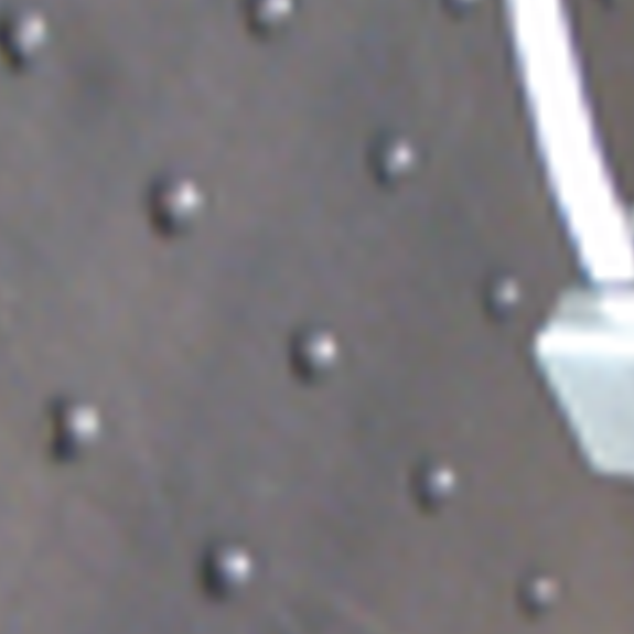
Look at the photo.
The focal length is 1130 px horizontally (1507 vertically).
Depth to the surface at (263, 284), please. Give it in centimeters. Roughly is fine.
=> 15
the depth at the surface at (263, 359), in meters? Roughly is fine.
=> 0.15
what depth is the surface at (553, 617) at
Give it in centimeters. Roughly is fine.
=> 17
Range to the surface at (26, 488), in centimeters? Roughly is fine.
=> 13
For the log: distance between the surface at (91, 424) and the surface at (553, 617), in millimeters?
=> 81
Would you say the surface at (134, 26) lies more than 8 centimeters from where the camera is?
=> yes
